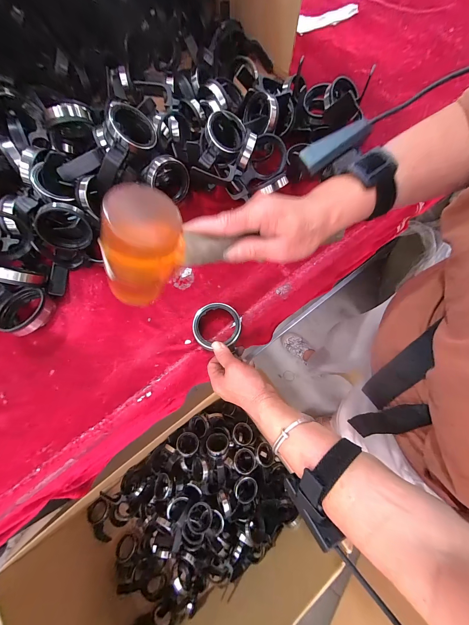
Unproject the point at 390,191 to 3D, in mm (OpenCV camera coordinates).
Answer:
(147, -114, 229)

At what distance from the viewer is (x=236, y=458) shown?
0.81 metres

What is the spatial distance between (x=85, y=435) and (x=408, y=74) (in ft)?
3.32

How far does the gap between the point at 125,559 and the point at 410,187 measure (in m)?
1.18

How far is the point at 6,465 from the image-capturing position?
319 millimetres

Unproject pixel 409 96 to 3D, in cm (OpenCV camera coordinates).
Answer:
(42.5, -52.7, 59.3)

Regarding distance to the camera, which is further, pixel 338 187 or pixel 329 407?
pixel 329 407

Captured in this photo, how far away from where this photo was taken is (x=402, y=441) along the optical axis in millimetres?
288

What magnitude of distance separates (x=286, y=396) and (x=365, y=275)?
0.60 m

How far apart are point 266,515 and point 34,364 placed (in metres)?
0.82

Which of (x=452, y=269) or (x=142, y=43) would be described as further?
(x=142, y=43)

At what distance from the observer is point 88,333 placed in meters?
0.38

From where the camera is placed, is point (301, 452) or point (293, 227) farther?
point (301, 452)

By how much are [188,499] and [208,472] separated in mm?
94

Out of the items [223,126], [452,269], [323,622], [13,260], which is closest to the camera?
[452,269]

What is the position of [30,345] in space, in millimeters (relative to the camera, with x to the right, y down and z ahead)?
(-309, 50, 369)

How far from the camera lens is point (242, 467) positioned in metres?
0.80

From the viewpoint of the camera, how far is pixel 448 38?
2.115 feet

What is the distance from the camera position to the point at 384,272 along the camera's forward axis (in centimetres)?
97.4

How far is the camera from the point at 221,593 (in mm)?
726

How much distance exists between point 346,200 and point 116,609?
1222mm

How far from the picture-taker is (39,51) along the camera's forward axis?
0.54 metres

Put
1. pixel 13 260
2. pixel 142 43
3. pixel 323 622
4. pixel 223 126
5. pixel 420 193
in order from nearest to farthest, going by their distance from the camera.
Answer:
pixel 420 193, pixel 13 260, pixel 223 126, pixel 142 43, pixel 323 622
